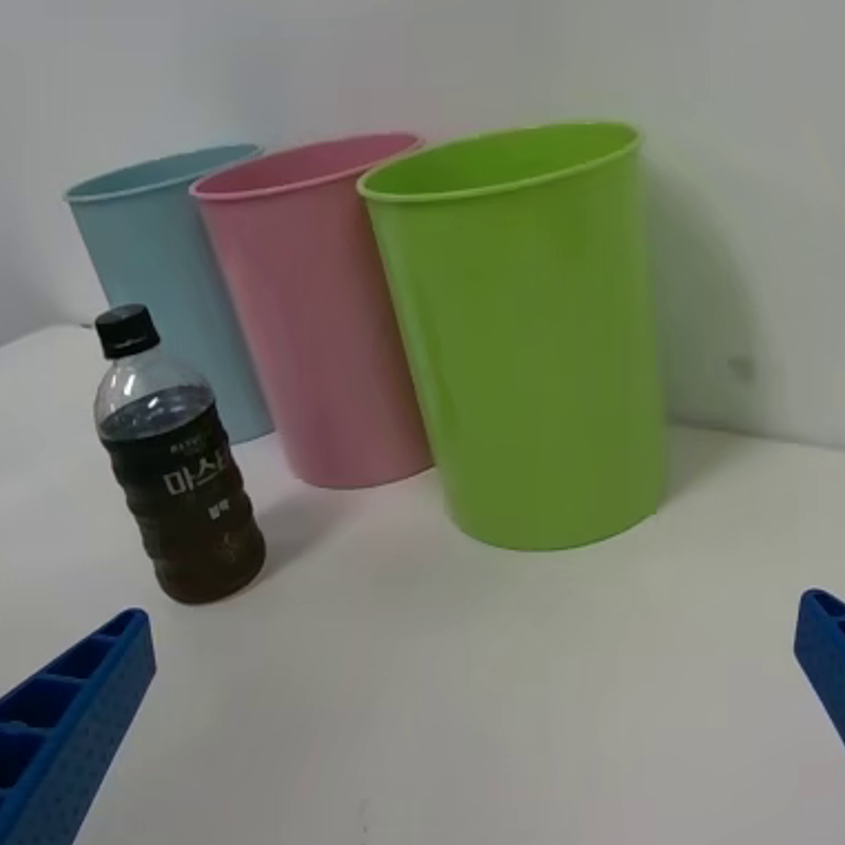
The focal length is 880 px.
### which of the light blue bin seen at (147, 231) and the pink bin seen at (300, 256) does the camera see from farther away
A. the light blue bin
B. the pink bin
A

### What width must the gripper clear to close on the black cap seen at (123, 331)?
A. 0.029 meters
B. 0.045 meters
A

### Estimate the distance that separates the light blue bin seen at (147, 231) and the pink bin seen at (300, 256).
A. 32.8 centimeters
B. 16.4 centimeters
B

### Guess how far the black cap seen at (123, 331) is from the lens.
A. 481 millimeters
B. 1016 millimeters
A

